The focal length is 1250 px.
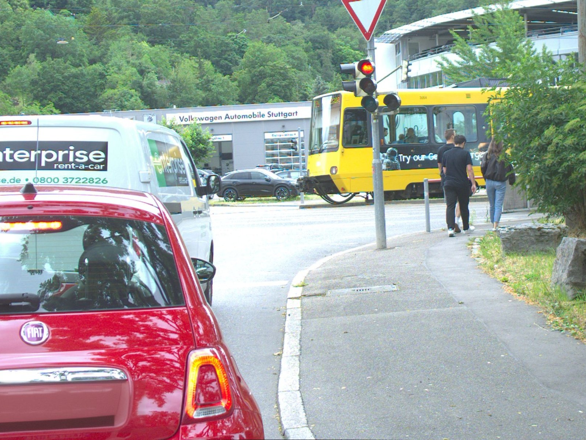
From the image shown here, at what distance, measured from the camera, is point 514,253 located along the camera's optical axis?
16.0 metres

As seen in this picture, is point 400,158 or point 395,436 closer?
point 395,436

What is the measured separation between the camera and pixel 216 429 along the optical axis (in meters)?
4.29

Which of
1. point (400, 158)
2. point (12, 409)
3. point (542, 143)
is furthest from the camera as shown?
point (400, 158)

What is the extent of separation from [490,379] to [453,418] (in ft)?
4.02

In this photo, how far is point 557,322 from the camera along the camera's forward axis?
34.5 feet

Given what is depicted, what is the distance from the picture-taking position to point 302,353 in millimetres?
10008

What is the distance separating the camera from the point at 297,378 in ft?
29.2

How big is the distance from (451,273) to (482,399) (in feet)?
23.6

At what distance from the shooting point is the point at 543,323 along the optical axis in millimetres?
10650

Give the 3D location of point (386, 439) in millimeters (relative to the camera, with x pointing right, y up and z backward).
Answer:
(512, -1188, -6853)

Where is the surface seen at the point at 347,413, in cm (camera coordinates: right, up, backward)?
(33, -116, -763)

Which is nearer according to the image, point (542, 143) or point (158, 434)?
point (158, 434)

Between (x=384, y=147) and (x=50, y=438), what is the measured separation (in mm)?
33129

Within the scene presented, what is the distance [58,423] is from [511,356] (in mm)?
5722

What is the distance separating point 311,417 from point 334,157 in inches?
1146

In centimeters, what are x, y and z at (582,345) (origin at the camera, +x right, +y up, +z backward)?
(221, -95, -956)

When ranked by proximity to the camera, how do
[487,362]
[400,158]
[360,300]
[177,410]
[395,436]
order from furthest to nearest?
[400,158] → [360,300] → [487,362] → [395,436] → [177,410]

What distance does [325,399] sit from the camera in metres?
8.09

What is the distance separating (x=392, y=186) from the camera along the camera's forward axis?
36980mm

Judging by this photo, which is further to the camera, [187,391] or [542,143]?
[542,143]

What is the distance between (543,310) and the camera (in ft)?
36.3

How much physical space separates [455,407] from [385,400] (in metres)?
0.48
